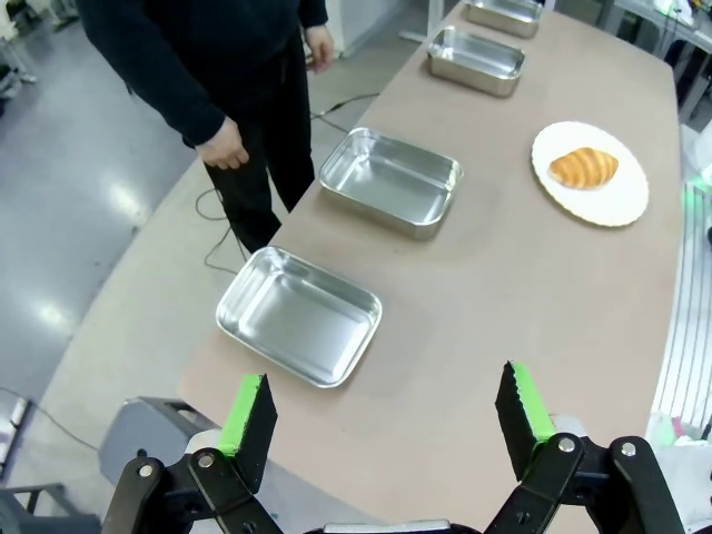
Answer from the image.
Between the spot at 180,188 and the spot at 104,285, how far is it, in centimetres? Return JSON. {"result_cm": 59.2}
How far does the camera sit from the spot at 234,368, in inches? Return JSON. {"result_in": 19.6}
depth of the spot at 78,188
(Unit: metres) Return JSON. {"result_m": 1.886}
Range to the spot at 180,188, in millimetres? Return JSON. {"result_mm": 1802}
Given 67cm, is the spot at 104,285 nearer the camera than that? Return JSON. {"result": false}
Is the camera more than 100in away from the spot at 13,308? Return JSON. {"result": false}
